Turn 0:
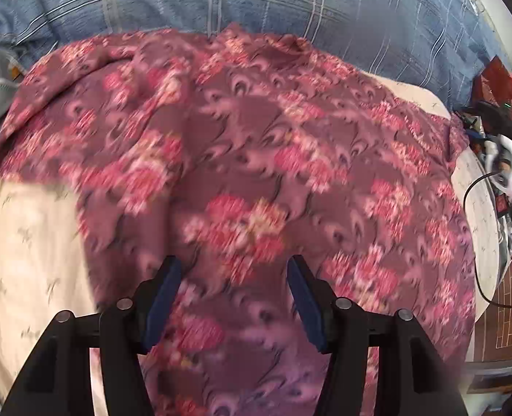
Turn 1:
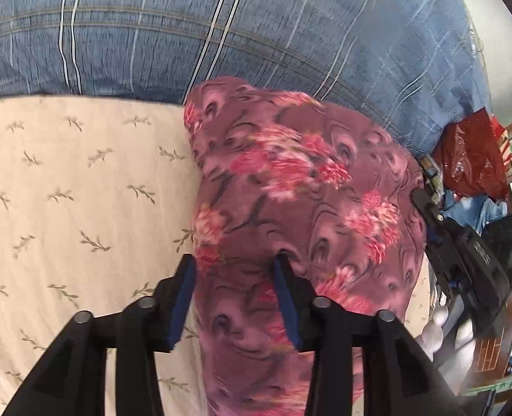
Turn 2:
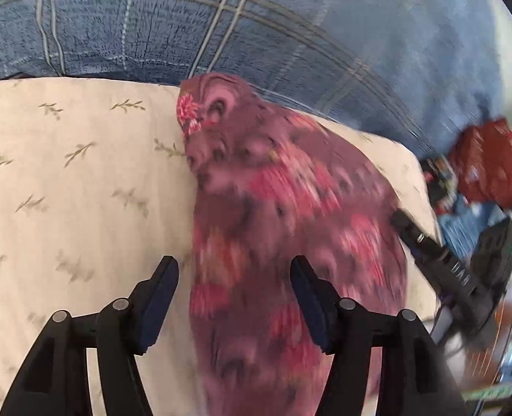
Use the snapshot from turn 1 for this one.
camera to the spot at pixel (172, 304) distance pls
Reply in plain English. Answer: The spot at pixel (172, 304) sits 7.6 centimeters from the camera.
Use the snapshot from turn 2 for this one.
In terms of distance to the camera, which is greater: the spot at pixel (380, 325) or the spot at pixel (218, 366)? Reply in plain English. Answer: Measured from the camera, the farther of the spot at pixel (380, 325) and the spot at pixel (218, 366) is the spot at pixel (218, 366).
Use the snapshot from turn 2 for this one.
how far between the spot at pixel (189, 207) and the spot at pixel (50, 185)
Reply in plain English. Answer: The spot at pixel (189, 207) and the spot at pixel (50, 185) are 10.3 centimeters apart.
